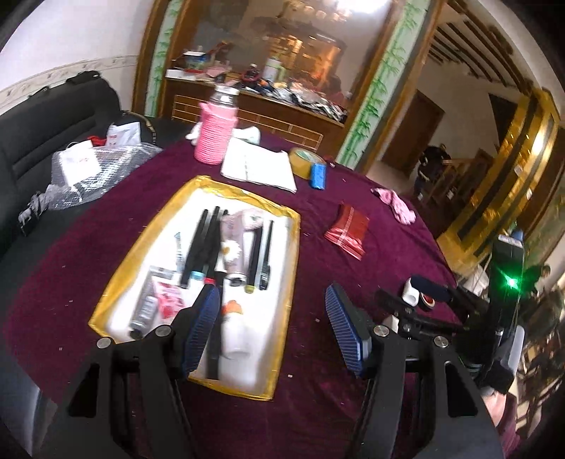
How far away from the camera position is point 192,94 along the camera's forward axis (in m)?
1.093

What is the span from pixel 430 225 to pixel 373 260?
8.696 ft

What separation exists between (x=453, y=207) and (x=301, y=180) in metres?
3.250

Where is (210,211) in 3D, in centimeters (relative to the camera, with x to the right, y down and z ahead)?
(-10.2, -3.5, 35.0)

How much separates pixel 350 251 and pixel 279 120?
1.027 meters

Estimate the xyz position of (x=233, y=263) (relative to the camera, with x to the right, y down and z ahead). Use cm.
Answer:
(-4.9, 3.9, 27.5)

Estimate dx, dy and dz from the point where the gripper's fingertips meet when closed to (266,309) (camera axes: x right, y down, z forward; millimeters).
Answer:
(-7, 63, 134)

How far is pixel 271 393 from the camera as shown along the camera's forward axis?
0.161 m

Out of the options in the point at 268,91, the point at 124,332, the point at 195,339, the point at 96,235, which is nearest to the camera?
the point at 195,339

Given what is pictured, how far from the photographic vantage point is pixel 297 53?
3.360 ft

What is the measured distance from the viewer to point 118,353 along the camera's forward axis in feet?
0.188

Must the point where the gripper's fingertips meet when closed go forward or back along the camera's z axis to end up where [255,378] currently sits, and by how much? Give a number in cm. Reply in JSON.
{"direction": "forward", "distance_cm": 6.1}

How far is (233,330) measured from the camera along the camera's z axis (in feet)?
0.687

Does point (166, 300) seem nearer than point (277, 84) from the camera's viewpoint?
Yes

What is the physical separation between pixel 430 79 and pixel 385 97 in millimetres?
3512

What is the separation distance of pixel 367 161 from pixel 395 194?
0.797 meters

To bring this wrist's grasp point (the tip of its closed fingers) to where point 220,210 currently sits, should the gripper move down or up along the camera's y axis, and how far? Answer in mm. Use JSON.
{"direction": "up", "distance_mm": 71}

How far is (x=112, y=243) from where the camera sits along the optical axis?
251 mm

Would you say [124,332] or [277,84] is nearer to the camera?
[124,332]

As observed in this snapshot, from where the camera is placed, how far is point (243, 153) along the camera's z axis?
0.541 metres

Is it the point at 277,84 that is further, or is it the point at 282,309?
the point at 277,84

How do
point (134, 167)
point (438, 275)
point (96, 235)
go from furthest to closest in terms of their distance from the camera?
point (134, 167)
point (438, 275)
point (96, 235)

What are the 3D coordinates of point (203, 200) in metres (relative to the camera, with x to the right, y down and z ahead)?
(-0.118, -0.056, 0.359)

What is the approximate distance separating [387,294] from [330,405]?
0.153 meters

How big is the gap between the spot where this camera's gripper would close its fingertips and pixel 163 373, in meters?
0.087

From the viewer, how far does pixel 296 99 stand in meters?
1.109

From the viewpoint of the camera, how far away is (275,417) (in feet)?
0.556
